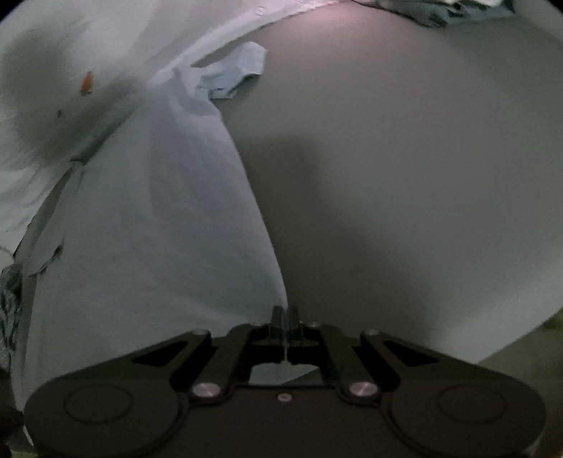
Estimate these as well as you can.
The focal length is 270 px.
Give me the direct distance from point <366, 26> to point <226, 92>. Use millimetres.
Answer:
265 mm
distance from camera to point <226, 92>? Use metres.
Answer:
0.361 m
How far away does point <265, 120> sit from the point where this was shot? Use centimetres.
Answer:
29.3 cm
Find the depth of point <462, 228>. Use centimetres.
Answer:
18.2 cm
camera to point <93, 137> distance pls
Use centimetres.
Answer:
58.2 cm
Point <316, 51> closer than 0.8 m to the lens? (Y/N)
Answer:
Y
